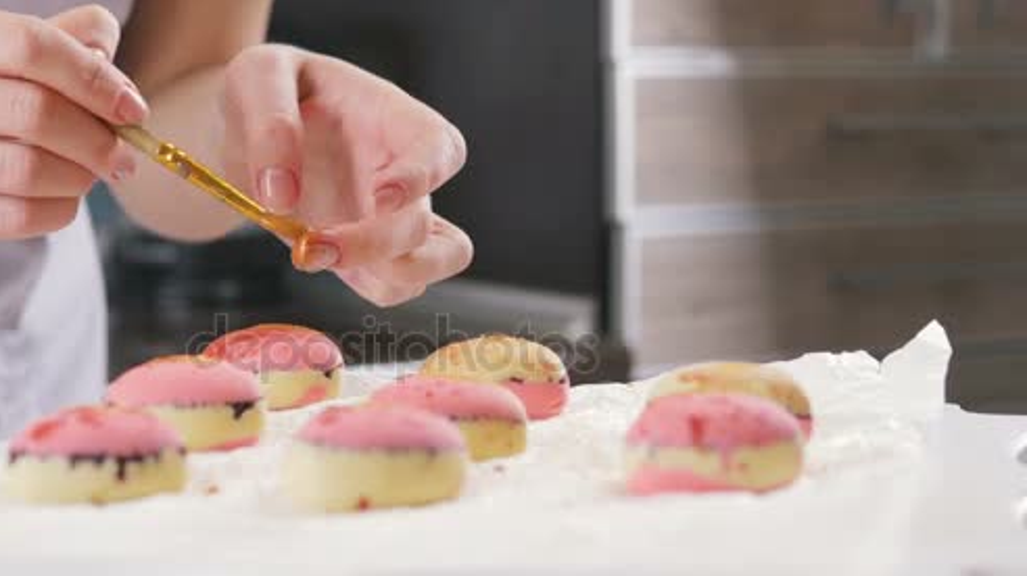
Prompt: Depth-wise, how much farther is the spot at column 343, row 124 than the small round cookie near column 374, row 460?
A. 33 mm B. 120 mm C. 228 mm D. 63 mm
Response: C.

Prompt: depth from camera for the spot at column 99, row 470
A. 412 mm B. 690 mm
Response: B.

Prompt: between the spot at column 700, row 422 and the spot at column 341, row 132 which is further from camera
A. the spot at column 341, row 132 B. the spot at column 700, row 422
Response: A.

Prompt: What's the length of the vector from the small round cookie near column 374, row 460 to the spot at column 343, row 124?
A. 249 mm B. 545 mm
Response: A.

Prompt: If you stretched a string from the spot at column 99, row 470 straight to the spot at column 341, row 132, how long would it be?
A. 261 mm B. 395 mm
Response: A.

